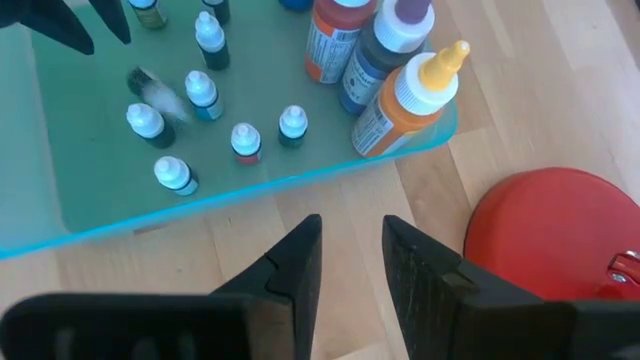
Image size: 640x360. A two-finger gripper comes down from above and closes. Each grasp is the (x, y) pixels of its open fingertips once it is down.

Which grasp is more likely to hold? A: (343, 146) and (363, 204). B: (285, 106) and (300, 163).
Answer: B

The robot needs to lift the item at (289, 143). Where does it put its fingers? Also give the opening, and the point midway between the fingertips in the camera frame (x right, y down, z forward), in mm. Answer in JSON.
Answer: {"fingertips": [[266, 128], [317, 137]], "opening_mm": 36, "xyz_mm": [-19, -32, 227]}

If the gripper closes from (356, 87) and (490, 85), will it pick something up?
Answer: Yes

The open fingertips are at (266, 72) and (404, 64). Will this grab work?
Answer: No

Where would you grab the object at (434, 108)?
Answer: [[361, 86], [487, 89]]

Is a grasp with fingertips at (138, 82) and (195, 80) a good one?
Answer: No

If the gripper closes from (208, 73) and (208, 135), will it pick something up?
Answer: Yes

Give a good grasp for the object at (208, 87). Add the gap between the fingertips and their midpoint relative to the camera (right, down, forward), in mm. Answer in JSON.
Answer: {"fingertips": [[179, 115], [235, 93]], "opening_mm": 40, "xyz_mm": [-75, -51, 219]}

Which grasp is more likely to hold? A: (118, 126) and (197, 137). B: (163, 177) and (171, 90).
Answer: A

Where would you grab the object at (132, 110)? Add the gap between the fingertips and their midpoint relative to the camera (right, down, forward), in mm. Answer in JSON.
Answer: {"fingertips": [[134, 154], [181, 112]], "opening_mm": 40, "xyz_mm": [-105, -31, 211]}

